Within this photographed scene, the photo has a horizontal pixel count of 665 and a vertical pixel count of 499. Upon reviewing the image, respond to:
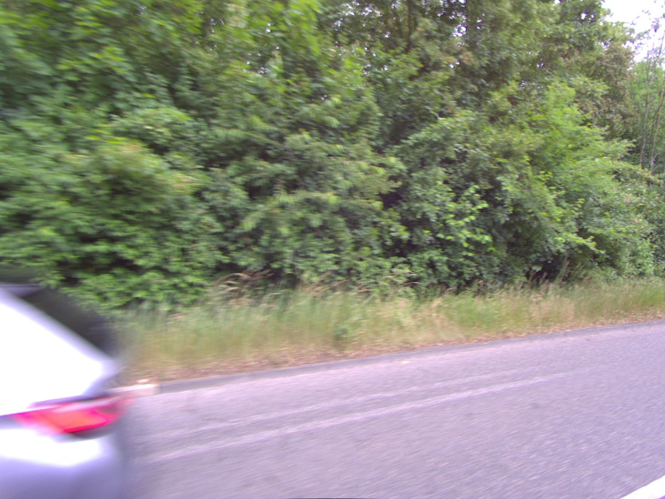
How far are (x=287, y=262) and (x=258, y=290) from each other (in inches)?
25.1

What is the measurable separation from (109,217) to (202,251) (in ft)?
3.95

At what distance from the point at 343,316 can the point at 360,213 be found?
2.14 m

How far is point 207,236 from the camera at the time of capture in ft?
18.9

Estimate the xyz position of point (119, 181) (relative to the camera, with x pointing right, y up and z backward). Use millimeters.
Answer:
(-2619, 794, -5032)

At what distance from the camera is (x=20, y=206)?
473 cm

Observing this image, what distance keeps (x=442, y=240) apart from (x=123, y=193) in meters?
5.68

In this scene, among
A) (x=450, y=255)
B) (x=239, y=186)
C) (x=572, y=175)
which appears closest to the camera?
(x=239, y=186)

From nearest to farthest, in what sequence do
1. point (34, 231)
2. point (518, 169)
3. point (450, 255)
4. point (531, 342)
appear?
point (34, 231) < point (531, 342) < point (450, 255) < point (518, 169)

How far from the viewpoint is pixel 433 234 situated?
8041 mm

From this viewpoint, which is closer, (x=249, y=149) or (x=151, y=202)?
(x=151, y=202)

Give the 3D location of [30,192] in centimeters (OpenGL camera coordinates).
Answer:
(-355, 64, -482)

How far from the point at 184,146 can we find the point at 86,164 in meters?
1.42

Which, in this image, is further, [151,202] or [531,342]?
[531,342]

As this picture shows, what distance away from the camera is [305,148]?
6133 mm

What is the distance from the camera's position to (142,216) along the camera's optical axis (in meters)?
5.30

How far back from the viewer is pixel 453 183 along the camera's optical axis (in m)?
8.71

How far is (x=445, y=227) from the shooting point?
7856 millimetres

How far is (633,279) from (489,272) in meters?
5.25

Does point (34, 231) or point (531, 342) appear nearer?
point (34, 231)

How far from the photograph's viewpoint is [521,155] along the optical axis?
7820 millimetres

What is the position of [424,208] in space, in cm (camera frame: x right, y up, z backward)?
(168, 70, -743)

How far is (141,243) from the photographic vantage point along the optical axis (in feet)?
17.4
